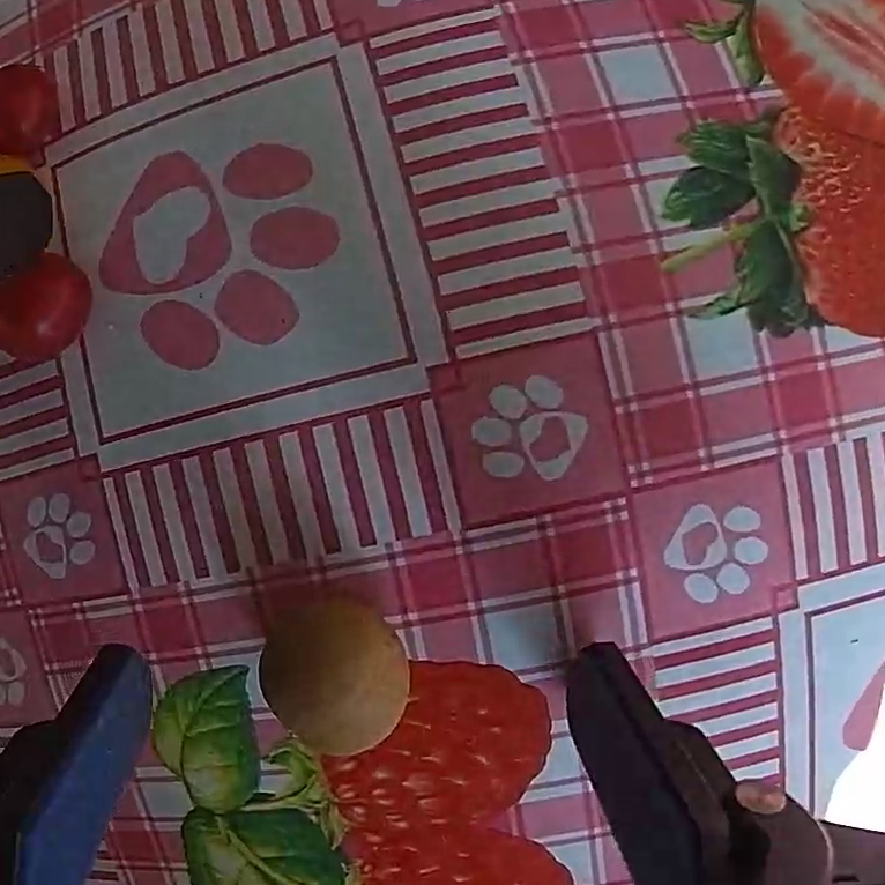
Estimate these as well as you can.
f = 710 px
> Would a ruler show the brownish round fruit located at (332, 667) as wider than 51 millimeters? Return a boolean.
False
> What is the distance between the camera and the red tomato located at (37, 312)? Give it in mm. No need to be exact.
122
